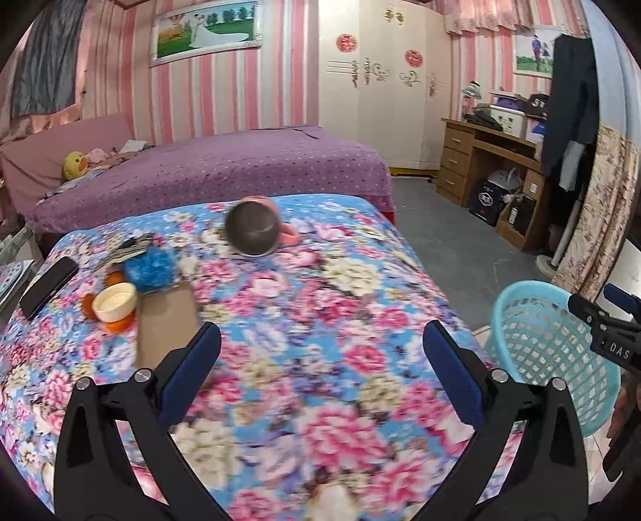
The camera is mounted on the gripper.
Q: What's the camera's distance to the purple bed at (224, 168)? Answer in mm. A rough figure will do. Reply in plain English.
A: I'd estimate 905 millimetres.
Q: Camera-to-blue fluffy ball at (150, 268) range? Answer in mm. A rough figure will do. Reply in plain English.
A: It's roughly 232 millimetres from the lens.
Q: Tell me the distance from the viewpoint to the flowered tablecloth at (305, 304). Answer in mm. A rough figure will do. Reply in plain English.
A: The depth is 253 millimetres.
Q: At what distance from the camera does the wooden desk at (480, 160) appear? Answer in mm. A rough figure will do. Reply in plain English.
A: 1635 millimetres.
Q: Verify: the point at (461, 204) has smaller depth from the camera than the pink cup at (256, 228). (Y/N)
A: N.
Q: camera to the white wardrobe at (380, 79) distance pls
Answer in mm. A rough figure will do. Reply in plain English.
A: About 1949 millimetres.
Q: Find the real distance, not the image one, between the wooden desk at (480, 160) and the pink cup at (256, 228). Answer in mm. A rough figure will do. Reply in plain English.
A: That's roughly 2060 millimetres.
Q: Tell me the distance between the camera and the cream round lid at (114, 300). Answer in mm. A rough figure will do. Reply in plain English.
A: The depth is 214 millimetres.
